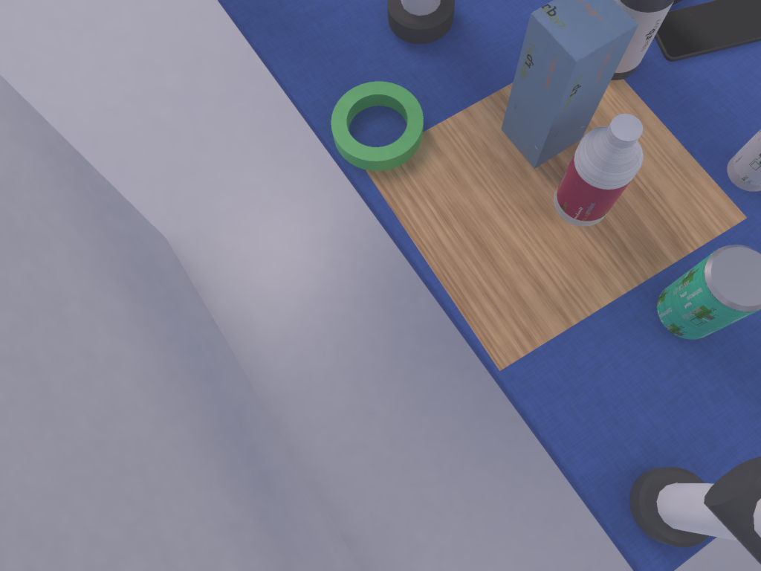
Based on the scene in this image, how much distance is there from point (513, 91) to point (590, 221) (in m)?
0.17

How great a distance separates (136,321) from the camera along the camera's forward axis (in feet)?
2.82

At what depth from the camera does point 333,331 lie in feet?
5.09

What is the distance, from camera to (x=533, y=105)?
25.46 inches

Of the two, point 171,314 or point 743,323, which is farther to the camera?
point 171,314

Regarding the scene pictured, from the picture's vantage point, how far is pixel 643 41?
2.286 feet

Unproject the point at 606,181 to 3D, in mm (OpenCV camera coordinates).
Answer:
(228, -105, 597)

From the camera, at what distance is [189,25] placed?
1889mm

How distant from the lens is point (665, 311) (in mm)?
641

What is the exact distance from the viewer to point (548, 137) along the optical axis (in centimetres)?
66.5

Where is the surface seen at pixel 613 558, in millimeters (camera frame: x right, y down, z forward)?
(532, 624, 1352)

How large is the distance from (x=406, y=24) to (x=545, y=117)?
0.25 m

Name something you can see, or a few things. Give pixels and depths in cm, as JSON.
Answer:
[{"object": "box", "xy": [564, 73], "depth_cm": 56.7}, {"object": "bottle", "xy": [600, 171], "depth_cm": 59.4}]

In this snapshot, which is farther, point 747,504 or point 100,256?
point 100,256

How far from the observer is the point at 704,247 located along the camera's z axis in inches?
27.01

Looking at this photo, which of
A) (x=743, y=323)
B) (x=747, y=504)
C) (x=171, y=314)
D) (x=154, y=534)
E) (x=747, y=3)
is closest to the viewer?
(x=747, y=504)

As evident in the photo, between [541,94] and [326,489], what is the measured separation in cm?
110.6

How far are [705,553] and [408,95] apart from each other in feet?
4.12
